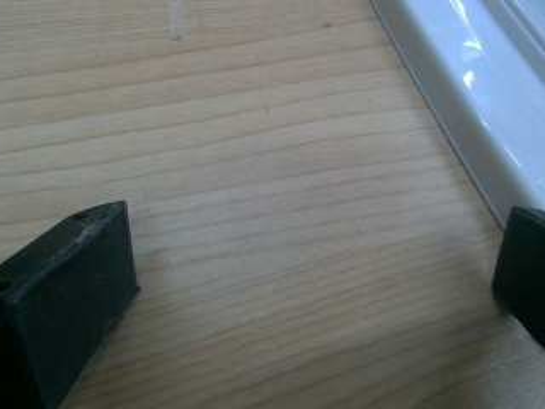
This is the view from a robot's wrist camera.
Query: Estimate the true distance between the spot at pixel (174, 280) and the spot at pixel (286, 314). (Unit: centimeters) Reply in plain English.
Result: Estimated: 3.1 centimeters.
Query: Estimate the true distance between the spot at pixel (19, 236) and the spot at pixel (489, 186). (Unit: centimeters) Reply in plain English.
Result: Estimated: 13.6 centimeters.
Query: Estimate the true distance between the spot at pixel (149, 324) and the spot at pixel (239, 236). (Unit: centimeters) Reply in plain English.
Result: Estimated: 3.2 centimeters.
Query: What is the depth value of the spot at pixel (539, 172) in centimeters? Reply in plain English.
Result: Maybe 10.5 centimeters.
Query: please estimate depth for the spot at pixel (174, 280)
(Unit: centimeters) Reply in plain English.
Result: I'd estimate 9.9 centimeters.
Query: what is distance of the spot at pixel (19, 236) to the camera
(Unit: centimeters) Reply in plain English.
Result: The camera is 10.4 centimeters from the spot at pixel (19, 236).
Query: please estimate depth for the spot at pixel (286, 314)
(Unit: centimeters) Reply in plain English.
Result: Depth: 9.5 centimeters.
